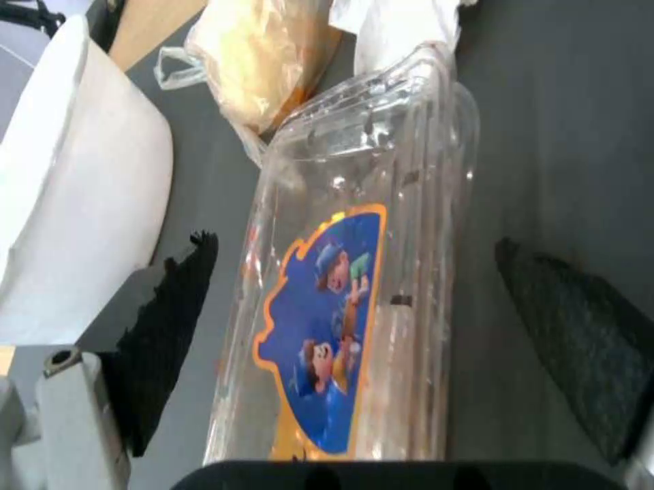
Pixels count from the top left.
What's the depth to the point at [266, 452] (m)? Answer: approximately 0.118 meters
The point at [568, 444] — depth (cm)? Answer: approximately 10.5 centimeters
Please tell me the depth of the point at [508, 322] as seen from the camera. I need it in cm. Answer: approximately 12.3 centimeters
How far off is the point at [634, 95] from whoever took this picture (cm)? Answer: approximately 11.8 centimeters
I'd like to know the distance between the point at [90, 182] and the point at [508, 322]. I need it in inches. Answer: approximately 10.4 inches
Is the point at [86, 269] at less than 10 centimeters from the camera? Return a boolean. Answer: false
